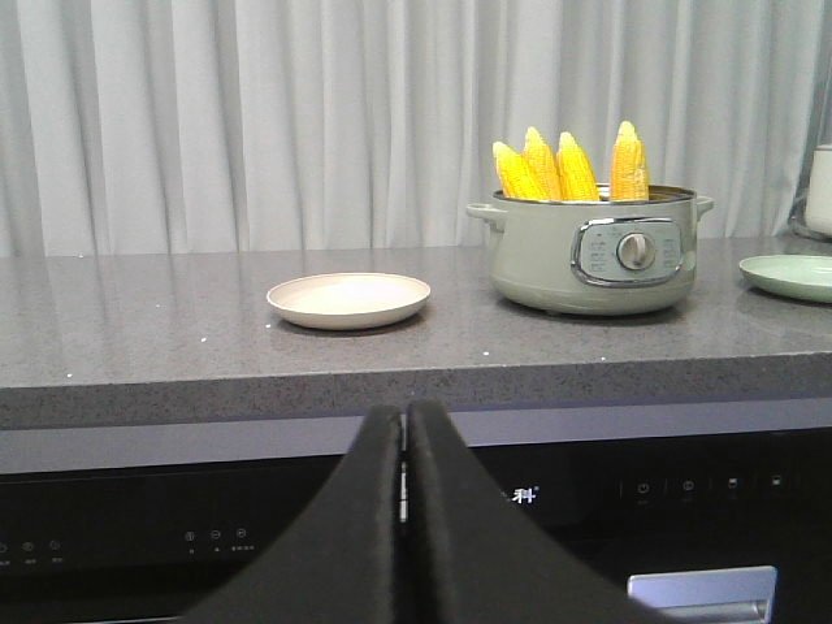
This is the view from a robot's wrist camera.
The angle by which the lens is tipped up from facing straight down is 73 degrees.
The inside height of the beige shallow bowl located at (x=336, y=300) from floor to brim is 2 cm.
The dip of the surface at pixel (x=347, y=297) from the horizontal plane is 5 degrees.
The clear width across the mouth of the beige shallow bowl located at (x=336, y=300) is 18 cm.
